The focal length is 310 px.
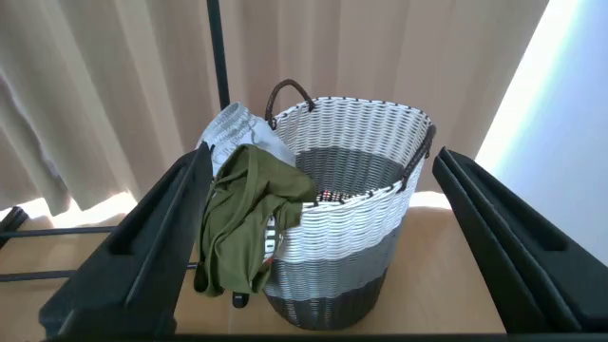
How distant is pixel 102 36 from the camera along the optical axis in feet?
2.481

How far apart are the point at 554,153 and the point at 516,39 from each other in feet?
1.064

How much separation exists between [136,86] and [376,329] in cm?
92.1

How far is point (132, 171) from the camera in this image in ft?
3.173

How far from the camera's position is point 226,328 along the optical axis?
766mm

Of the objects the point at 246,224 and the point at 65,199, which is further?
the point at 65,199

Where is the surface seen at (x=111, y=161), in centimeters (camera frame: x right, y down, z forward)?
(-60.7, -3.1, 96.7)

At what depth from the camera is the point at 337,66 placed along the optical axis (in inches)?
32.67

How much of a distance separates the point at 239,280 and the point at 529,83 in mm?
952

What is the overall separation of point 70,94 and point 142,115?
18.2 centimetres

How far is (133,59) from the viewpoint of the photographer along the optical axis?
82.6 cm

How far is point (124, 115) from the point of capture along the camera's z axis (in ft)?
2.876

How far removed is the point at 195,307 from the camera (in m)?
0.805

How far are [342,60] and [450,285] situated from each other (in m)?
0.716

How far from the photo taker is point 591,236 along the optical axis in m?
0.703

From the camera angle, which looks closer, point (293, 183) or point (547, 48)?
point (293, 183)

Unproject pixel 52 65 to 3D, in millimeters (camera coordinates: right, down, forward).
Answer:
(-645, -271, 783)

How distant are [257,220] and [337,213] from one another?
126 millimetres

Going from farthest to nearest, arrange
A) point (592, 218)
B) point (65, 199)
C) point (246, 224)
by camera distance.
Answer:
1. point (65, 199)
2. point (592, 218)
3. point (246, 224)

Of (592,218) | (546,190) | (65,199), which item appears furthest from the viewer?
(65,199)

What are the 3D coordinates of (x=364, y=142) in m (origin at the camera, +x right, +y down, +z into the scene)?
(0.164, -0.078, 0.847)

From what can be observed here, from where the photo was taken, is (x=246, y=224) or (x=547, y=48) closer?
(x=246, y=224)

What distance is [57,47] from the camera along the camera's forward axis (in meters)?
0.760
